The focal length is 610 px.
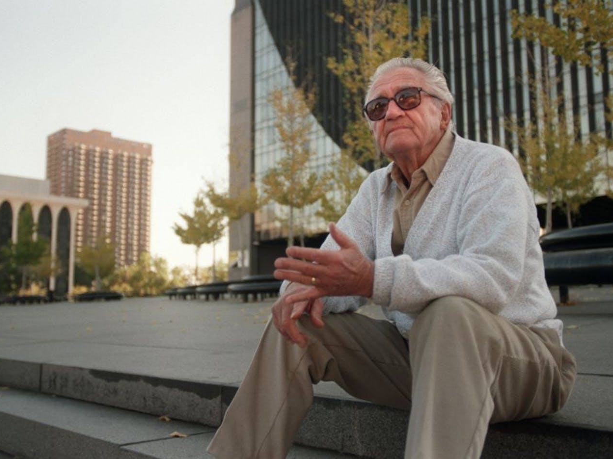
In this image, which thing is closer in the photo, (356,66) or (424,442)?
(424,442)

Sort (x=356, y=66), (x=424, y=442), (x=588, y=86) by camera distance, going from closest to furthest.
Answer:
(x=424, y=442) → (x=356, y=66) → (x=588, y=86)

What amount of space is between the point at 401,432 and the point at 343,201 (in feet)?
67.3

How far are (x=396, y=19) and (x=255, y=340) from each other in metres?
13.5

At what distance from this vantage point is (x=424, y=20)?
17.4 m

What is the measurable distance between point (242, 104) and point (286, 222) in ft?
74.6

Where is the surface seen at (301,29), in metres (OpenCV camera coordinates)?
(-0.43, -16.34, 49.28)

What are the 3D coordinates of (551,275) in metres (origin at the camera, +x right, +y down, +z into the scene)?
(2.76, 0.52, 6.85)

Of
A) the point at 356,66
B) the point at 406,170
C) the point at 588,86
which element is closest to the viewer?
the point at 406,170

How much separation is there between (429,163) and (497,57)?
41.3 m

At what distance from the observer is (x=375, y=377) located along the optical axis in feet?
7.42

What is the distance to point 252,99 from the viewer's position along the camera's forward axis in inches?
2089

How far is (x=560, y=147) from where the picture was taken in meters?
24.8

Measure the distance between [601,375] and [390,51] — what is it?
14.7 m

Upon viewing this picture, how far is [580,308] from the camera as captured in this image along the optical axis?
8.66m

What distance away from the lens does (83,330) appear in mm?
8617

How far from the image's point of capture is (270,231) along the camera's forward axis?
164 feet

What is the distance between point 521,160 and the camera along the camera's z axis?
2984 cm

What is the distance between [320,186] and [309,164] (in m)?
19.5

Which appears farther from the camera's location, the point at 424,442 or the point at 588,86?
the point at 588,86

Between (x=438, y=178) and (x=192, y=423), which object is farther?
(x=192, y=423)

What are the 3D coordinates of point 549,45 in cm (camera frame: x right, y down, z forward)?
(370, -280, 927)

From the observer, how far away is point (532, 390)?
1.95 metres
